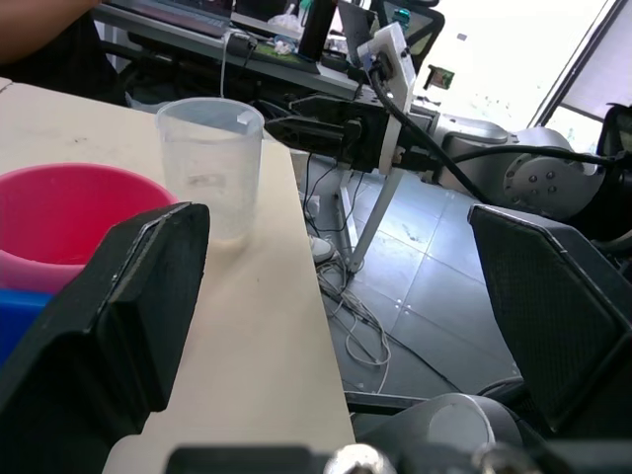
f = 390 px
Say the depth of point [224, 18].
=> 1147 millimetres.
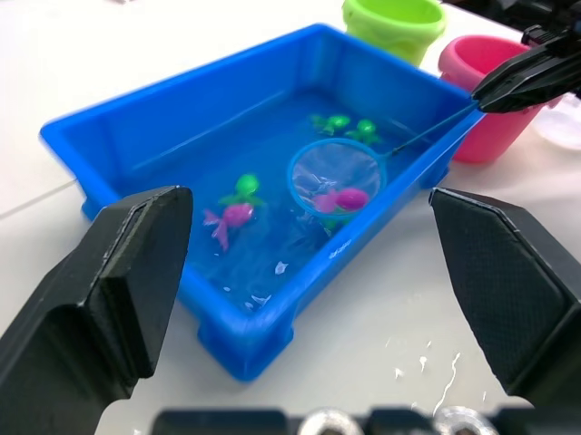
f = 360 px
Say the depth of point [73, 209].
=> 262 millimetres.
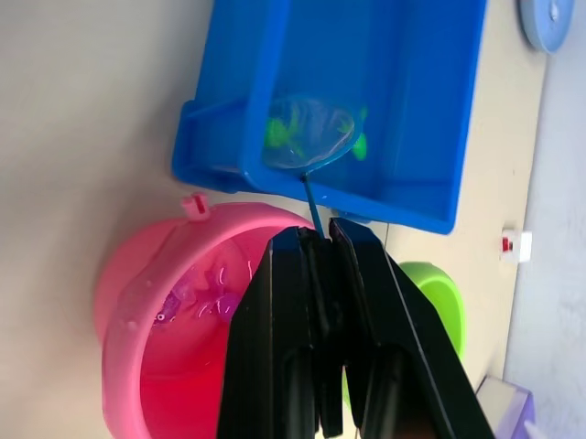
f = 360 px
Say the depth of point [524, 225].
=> 613 millimetres.
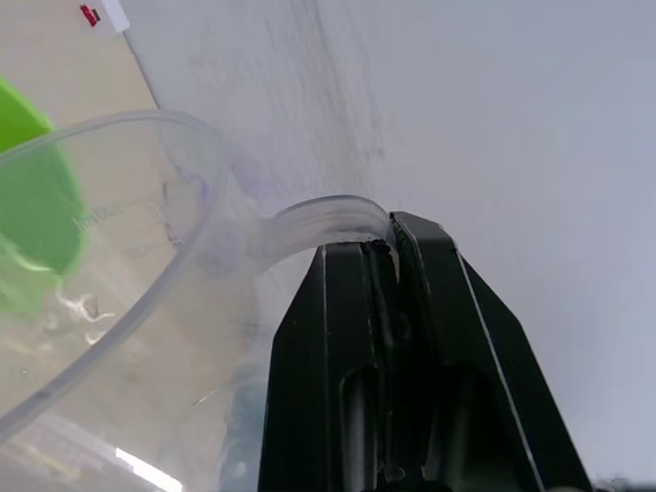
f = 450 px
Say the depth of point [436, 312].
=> 62 millimetres.
